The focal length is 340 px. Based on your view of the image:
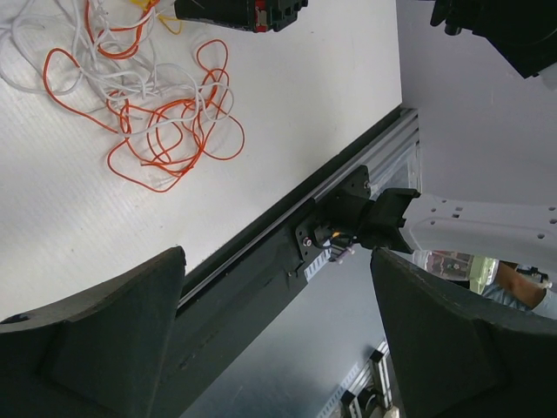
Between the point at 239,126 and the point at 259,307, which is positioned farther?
the point at 259,307

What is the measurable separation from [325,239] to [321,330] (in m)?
0.196

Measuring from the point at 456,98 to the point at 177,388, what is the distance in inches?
26.51

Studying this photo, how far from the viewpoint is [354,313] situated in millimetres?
722

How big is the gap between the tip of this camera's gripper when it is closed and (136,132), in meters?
0.228

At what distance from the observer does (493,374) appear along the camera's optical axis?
0.064m

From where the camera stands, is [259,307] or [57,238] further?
[259,307]

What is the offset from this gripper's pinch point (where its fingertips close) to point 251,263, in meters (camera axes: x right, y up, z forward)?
(-0.039, -0.049, 0.314)

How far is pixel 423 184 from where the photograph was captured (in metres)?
0.805

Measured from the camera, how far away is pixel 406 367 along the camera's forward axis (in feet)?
0.358

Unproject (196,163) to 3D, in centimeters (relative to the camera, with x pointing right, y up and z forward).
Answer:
(-9.1, 5.5, 36.8)

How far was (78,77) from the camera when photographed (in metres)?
0.272

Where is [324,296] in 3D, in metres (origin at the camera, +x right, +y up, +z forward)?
(0.078, -0.148, 0.615)

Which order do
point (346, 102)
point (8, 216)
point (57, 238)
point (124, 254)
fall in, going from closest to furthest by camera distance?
point (8, 216) → point (57, 238) → point (124, 254) → point (346, 102)

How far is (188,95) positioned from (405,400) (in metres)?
0.323

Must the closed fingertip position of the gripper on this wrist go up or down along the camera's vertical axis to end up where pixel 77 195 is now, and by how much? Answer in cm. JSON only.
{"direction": "up", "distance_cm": 3.4}

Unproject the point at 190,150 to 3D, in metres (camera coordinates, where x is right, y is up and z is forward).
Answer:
(-0.095, 0.067, 0.358)

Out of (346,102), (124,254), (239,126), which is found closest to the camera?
(124,254)

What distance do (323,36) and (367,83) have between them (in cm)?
13.4

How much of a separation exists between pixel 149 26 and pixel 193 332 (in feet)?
1.092

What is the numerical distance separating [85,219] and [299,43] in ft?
1.066

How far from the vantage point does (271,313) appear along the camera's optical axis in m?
0.519

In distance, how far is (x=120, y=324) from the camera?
9.1cm

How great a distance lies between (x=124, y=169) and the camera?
0.315 metres

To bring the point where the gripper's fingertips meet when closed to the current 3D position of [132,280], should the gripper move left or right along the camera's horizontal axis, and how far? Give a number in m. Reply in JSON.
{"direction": "left", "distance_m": 0.043}

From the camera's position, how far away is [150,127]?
322 millimetres
